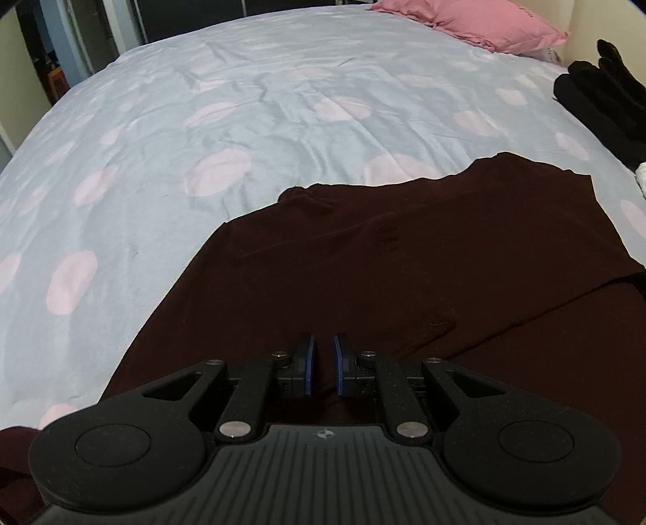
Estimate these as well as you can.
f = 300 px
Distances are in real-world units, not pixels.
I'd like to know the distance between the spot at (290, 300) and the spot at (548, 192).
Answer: 268 millimeters
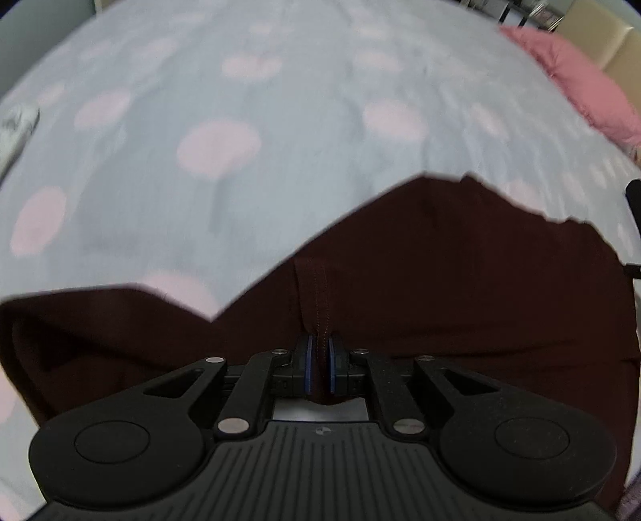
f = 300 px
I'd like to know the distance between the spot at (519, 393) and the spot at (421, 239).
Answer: 157 millimeters
